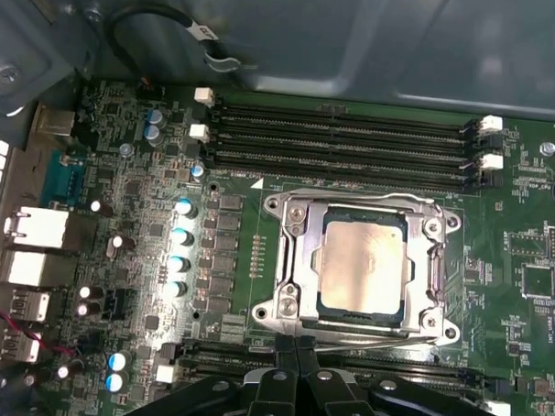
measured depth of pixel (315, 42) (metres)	0.17
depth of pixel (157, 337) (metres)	0.18
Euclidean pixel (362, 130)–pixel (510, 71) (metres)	0.07
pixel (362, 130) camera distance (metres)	0.20
